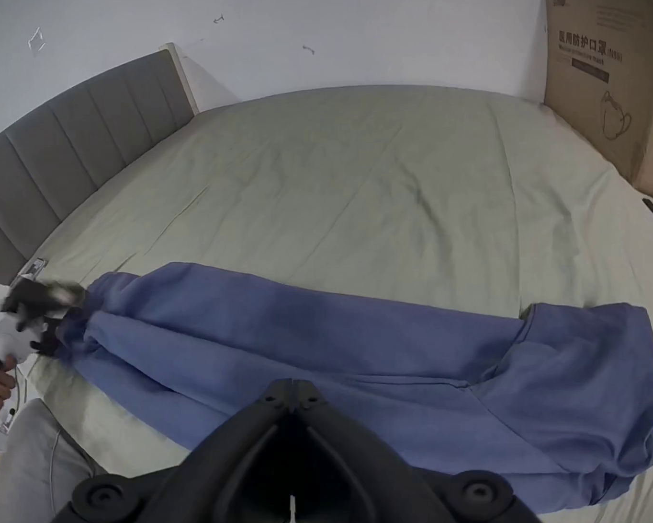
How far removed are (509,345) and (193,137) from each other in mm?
907

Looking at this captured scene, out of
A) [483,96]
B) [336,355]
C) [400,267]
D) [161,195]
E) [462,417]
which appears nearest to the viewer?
[462,417]

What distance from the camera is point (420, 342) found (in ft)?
0.638

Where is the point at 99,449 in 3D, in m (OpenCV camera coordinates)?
(-0.204, 0.177, 0.150)

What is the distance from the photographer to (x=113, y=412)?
0.586ft

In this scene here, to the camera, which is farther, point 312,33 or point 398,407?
point 312,33

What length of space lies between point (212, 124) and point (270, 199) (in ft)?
2.102

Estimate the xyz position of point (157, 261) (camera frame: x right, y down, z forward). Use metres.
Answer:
(-0.232, 0.000, 0.326)

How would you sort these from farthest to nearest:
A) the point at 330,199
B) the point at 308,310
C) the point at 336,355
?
the point at 330,199 > the point at 308,310 > the point at 336,355

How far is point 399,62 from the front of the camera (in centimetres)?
80.4

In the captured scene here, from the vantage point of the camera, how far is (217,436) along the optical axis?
0.063 m

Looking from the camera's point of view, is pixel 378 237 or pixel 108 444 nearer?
pixel 108 444

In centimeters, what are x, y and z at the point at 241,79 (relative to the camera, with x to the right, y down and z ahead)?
(-33.6, -77.6, 95.4)

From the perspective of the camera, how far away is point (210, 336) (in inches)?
8.35

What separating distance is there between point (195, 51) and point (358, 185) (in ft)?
3.622

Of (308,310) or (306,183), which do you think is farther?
(306,183)

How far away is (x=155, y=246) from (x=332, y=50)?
93.7cm

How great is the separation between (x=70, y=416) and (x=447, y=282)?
42.1 centimetres

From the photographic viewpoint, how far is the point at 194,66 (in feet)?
2.983

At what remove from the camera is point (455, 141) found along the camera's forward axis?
1.515ft

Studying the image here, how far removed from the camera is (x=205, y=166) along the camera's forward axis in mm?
527

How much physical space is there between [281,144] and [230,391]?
19.78 inches

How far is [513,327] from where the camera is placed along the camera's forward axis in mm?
191
